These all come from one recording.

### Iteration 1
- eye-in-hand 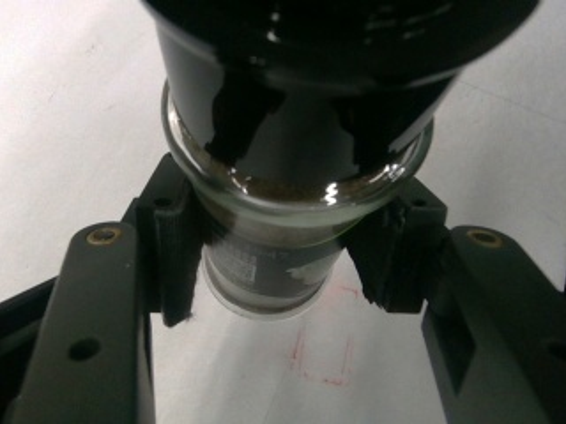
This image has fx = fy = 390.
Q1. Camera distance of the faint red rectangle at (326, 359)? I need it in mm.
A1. 175


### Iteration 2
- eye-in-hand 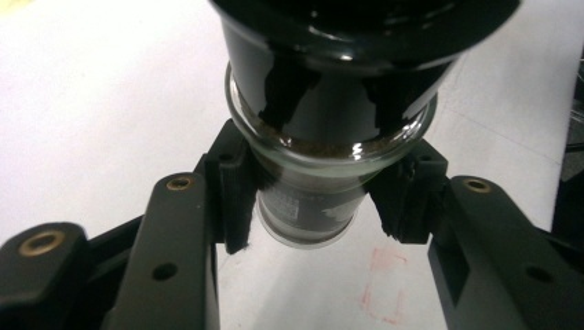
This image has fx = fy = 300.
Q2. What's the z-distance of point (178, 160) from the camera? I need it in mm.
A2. 229

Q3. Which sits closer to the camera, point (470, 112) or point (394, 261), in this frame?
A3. point (394, 261)

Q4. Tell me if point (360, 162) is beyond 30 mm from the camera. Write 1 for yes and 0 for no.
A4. 1


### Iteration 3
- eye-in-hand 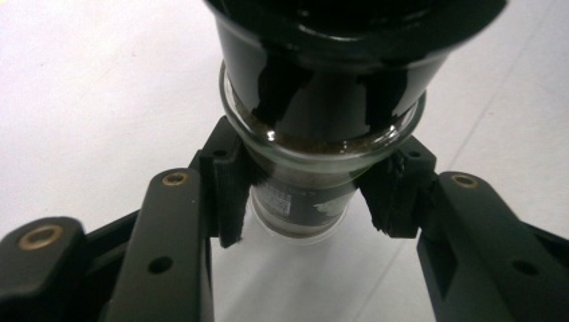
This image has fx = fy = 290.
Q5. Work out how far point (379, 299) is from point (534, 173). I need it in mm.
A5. 113

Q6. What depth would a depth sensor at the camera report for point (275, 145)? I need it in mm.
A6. 65

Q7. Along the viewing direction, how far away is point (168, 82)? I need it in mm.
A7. 177

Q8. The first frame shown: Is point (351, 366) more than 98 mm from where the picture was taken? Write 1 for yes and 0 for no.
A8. 1

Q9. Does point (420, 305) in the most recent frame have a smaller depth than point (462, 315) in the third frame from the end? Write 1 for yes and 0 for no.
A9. 0

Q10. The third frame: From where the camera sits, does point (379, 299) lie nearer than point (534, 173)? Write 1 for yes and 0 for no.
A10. 1

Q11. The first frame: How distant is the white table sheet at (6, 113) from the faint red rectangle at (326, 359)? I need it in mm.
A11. 212

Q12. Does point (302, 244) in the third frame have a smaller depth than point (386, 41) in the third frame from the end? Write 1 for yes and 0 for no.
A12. 0

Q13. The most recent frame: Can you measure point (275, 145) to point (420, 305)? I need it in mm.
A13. 113

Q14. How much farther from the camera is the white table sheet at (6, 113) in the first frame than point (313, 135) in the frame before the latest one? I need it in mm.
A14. 139

